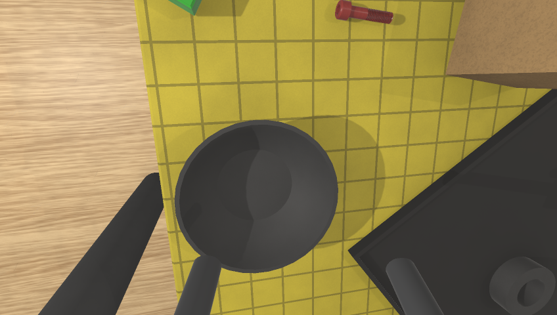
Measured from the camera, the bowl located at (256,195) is 23 cm away.
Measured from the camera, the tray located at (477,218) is 28 cm away.
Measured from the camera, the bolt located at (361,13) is 20 cm away.
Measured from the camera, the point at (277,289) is 26 cm away.
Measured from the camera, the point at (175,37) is 19 cm away.
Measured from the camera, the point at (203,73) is 20 cm away.
